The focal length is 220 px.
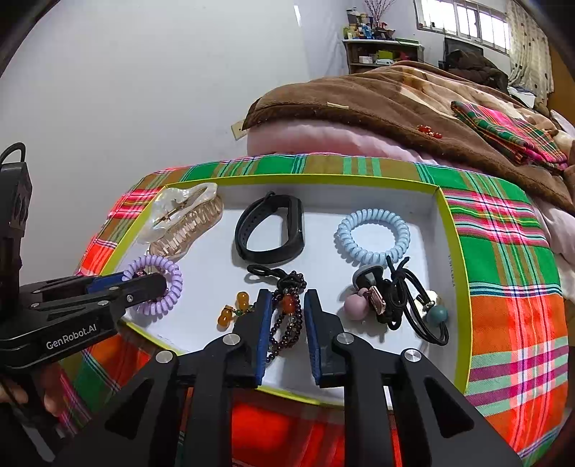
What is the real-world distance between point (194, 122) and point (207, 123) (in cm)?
7.8

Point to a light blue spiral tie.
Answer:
[374,237]

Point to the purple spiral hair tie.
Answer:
(175, 285)

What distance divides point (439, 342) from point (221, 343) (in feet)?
0.33

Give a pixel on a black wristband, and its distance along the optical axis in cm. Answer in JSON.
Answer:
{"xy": [270, 230], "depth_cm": 18.5}

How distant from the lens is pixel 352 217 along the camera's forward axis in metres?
0.17

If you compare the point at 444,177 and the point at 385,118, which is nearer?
the point at 444,177

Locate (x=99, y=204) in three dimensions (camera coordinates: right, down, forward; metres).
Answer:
(-0.731, -0.142, 0.632)

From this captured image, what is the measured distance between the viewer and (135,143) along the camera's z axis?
2.187ft

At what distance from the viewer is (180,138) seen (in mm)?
827

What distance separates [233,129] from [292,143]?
2.698ft

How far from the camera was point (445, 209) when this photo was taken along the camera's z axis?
0.407ft

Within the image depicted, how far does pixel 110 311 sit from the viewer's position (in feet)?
0.26

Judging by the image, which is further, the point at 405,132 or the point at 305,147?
the point at 305,147

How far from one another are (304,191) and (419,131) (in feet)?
0.94

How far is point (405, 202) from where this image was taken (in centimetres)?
15.5

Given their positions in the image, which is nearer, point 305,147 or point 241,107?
point 305,147

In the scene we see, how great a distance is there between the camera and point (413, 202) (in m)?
0.15

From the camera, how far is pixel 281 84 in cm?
113.1

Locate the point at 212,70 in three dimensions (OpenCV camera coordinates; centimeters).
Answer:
(-34.5, -80.2, 76.9)
